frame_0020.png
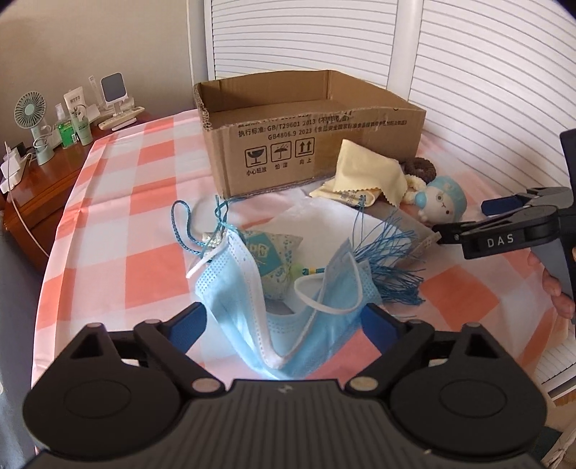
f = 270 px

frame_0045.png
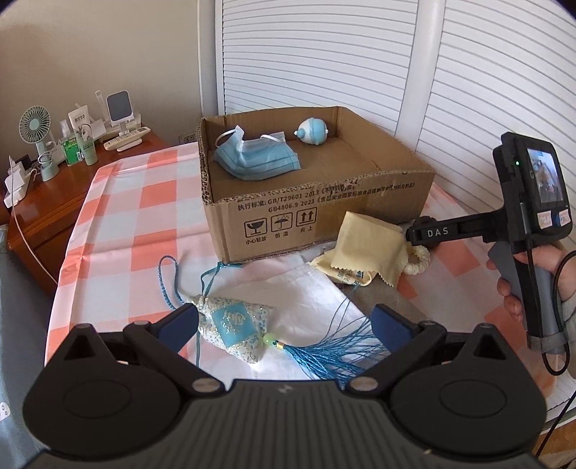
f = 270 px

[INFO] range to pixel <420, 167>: 0.290 meters
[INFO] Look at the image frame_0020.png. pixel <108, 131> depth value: 0.563 meters
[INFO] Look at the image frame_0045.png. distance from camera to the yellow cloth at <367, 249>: 0.232 meters
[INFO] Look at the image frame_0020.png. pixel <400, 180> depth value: 0.244 meters
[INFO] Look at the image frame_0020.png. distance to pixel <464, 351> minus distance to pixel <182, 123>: -0.342 meters
